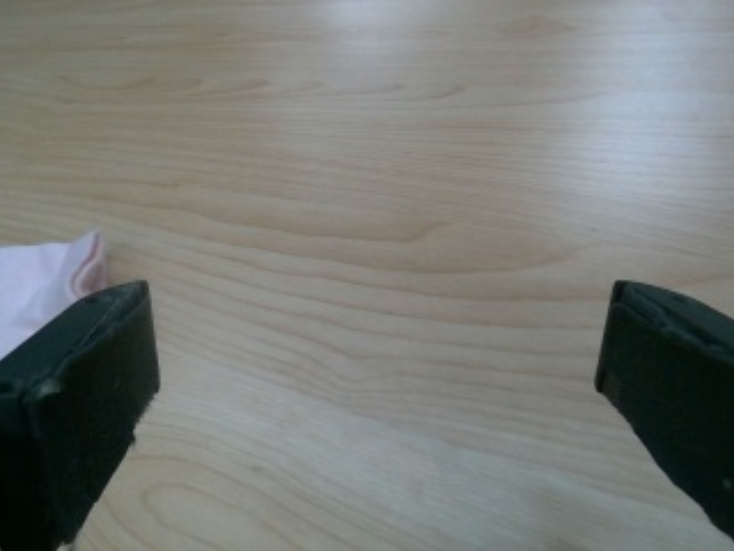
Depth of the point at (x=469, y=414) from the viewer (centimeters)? 14.9 centimeters.
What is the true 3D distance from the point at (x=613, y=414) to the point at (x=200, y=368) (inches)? roughly 5.2 inches
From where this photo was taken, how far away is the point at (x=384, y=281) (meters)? I'd say 0.186 meters.
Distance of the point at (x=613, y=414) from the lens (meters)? Estimated at 0.143 meters.
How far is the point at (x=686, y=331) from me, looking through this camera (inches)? Roughly 3.0 inches.
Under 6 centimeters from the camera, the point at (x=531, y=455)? No.
